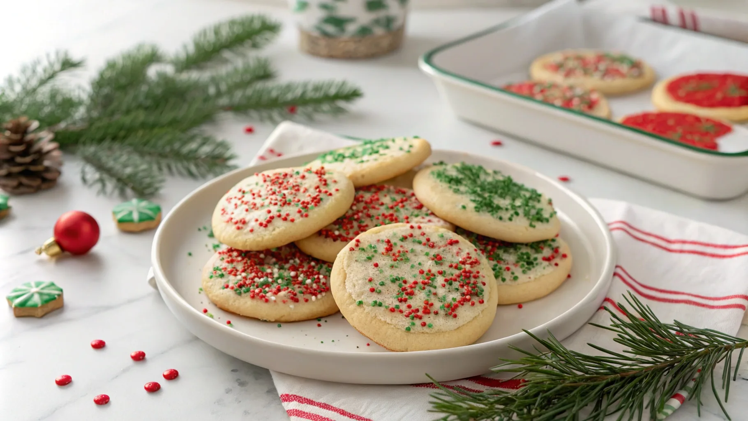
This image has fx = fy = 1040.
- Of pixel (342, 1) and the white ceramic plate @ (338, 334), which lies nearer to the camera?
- the white ceramic plate @ (338, 334)
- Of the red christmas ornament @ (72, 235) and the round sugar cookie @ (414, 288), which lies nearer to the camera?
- the round sugar cookie
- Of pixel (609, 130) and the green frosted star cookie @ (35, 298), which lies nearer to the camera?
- the green frosted star cookie @ (35, 298)
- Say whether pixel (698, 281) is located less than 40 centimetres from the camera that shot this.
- no
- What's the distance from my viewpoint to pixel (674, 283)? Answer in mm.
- roughly 607 millimetres
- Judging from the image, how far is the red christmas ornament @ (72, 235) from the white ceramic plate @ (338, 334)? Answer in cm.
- roughly 18.7 centimetres
